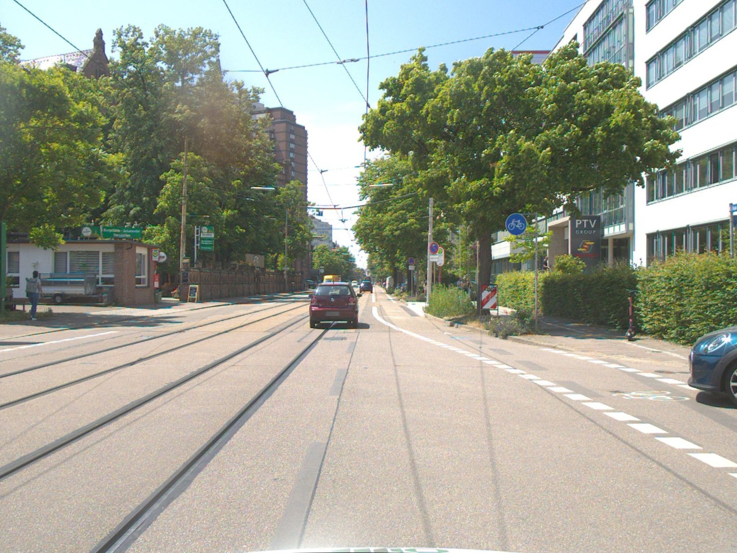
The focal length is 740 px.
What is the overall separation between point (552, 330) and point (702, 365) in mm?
13972

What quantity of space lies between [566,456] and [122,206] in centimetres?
5986

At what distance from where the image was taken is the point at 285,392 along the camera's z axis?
34.7 ft

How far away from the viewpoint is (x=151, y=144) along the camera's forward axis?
61.1 meters

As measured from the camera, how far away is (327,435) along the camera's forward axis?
7.53m

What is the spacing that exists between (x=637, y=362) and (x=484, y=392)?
5.35m

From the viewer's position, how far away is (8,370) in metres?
13.0

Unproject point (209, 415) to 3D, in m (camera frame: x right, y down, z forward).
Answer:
(-1.84, 1.54, 8.62)

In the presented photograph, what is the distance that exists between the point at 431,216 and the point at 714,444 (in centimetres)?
5627

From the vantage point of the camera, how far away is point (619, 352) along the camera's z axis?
1638 centimetres

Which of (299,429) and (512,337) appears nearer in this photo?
(299,429)

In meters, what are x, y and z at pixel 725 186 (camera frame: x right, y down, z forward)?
(15.70, -3.76, 33.10)

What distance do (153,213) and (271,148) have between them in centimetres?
1916

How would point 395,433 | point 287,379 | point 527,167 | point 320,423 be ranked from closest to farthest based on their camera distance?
point 395,433, point 320,423, point 287,379, point 527,167

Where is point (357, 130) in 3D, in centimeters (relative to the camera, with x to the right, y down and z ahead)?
(-45, -534, 2859)

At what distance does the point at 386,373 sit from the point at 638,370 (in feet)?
14.3

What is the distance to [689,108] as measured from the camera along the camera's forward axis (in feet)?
121

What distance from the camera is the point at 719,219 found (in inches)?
1328

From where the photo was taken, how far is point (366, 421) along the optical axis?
8185mm

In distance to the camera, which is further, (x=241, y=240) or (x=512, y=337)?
(x=241, y=240)

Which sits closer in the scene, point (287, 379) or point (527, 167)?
point (287, 379)

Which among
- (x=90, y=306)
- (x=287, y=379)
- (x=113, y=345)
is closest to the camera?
(x=287, y=379)

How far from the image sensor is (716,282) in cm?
1592
